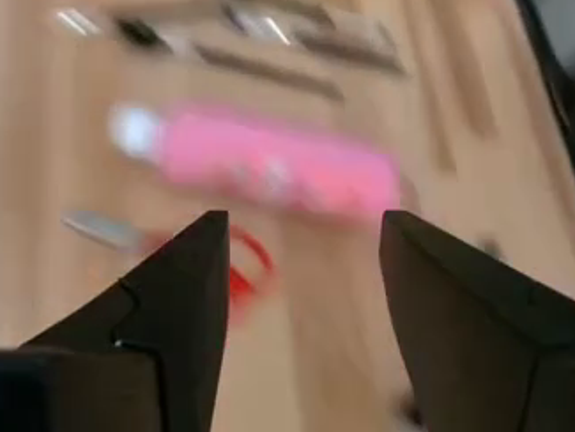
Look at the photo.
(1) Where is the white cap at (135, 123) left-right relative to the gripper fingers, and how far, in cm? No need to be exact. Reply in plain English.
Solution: Laterally, the white cap at (135, 123) lies away from the gripper tips by 8 cm left.
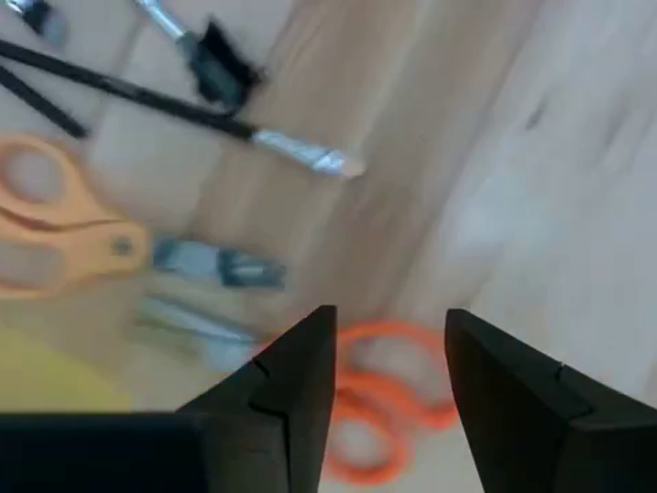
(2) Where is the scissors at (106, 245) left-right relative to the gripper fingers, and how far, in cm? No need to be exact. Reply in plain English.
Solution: Laterally, the scissors at (106, 245) lies away from the gripper tips by 10 cm left.
